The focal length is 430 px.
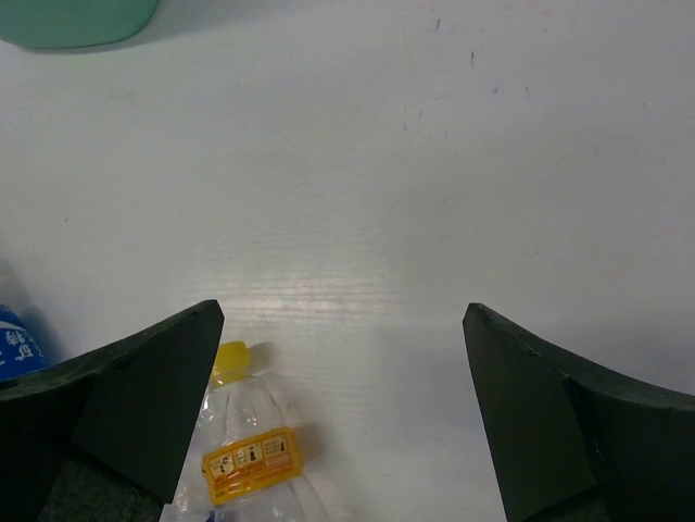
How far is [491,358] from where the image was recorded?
119 mm

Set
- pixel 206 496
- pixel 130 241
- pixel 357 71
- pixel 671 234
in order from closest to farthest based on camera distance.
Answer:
pixel 671 234 < pixel 206 496 < pixel 357 71 < pixel 130 241

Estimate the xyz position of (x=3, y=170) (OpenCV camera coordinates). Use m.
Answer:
(-0.313, -0.077, 0.373)

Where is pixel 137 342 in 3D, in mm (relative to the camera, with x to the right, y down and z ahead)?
(-54, 21, 104)

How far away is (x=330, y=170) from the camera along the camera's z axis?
0.981ft

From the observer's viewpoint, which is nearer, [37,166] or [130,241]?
[130,241]

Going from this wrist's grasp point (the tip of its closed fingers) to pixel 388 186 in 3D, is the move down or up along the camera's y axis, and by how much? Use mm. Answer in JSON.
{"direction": "up", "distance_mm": 67}

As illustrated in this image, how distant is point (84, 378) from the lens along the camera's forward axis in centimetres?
8.0

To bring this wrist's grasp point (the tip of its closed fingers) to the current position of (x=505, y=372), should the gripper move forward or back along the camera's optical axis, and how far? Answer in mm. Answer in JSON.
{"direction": "back", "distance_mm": 42}

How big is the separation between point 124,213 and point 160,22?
165 mm

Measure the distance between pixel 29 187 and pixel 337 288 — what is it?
291 millimetres

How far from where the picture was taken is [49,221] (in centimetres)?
35.2

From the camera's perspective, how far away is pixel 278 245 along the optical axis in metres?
0.300

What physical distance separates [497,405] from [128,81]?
38.1cm

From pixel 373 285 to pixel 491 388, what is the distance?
16.5 centimetres

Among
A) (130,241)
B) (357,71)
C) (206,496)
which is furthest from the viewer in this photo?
(130,241)

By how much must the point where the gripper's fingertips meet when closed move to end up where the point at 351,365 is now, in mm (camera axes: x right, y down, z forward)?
(2, 51, 127)

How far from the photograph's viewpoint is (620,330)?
24.3 cm

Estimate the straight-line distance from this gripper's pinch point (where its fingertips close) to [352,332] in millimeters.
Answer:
134

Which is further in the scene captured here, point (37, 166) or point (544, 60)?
point (37, 166)

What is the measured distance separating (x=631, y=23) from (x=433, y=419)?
0.907 feet

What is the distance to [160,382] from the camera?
10.6cm

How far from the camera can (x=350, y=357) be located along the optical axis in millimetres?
278

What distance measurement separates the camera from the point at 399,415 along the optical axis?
265 mm

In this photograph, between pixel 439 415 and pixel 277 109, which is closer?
pixel 439 415

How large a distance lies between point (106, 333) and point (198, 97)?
19.6 cm

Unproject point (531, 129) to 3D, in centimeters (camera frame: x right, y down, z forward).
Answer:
(11.1, -8.2, 27.1)
